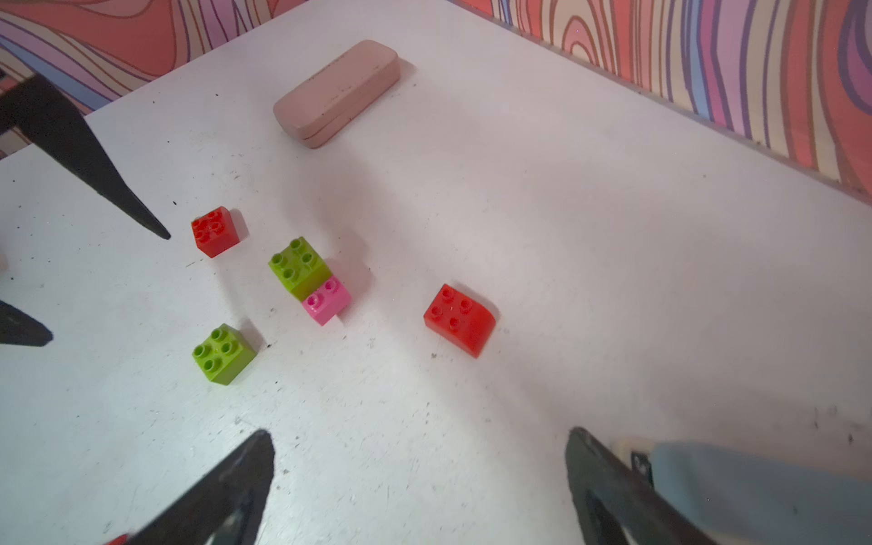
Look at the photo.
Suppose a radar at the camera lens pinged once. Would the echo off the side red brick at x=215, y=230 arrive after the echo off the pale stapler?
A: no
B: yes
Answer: B
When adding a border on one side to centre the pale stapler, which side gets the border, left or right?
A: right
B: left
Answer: A
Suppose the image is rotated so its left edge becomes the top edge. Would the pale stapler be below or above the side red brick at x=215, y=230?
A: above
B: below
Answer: B
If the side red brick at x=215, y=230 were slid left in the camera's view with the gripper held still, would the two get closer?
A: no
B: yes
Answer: A
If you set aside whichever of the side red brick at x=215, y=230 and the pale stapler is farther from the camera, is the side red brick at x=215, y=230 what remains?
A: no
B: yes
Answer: A
